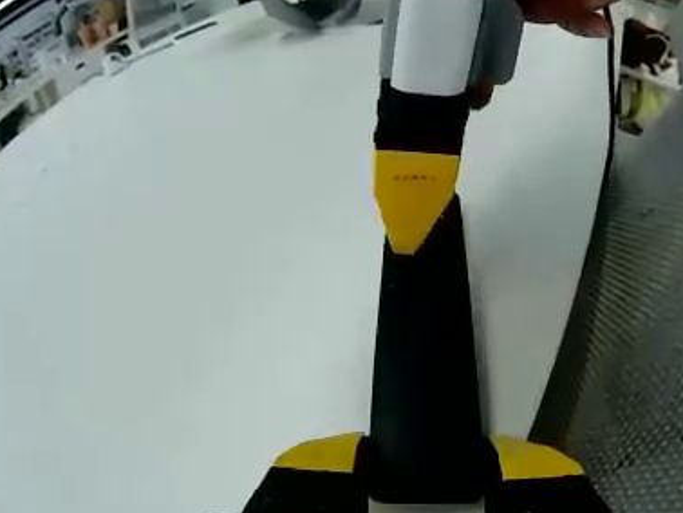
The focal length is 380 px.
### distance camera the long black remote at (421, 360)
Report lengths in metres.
0.119 meters.

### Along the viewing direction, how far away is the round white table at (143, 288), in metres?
0.205 meters.

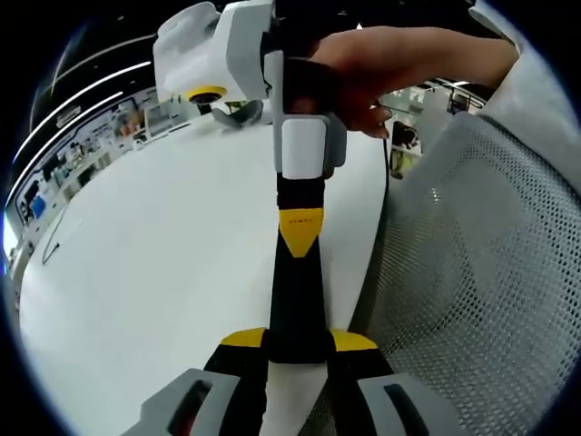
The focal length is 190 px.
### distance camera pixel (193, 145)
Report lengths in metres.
0.438 meters.

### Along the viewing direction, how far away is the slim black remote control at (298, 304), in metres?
0.121 meters.

